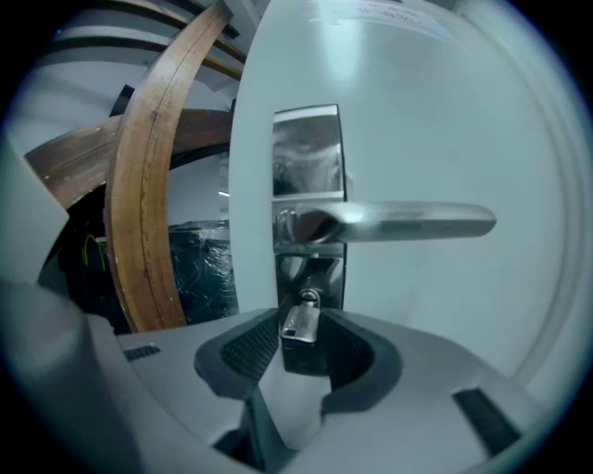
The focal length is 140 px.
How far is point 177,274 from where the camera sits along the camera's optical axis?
719mm

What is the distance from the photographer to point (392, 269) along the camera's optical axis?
10.8 centimetres

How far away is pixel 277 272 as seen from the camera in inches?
5.05

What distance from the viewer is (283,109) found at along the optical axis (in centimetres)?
11.1

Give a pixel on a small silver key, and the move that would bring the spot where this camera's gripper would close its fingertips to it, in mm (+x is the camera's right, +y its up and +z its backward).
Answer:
(301, 321), offset (10, -14, 5)

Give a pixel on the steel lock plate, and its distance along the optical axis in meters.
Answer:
(308, 149), 0.108 meters

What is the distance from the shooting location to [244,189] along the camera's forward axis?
13.0 centimetres

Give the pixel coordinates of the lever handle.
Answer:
(398,223)

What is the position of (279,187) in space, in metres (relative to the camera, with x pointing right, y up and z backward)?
(-0.016, 0.044, -0.118)

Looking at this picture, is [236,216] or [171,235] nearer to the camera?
[236,216]

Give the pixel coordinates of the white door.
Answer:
[445,112]

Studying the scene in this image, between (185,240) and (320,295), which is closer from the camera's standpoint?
(320,295)

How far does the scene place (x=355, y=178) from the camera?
0.350 ft

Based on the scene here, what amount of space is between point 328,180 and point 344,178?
1.3cm

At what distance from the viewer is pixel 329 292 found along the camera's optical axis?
127 millimetres

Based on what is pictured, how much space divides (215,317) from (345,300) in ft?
3.121

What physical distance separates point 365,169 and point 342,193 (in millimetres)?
30

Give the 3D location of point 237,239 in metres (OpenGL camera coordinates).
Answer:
(-0.062, -0.001, -0.138)

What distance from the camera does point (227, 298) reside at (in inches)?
28.44

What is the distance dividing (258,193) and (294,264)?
0.248 ft
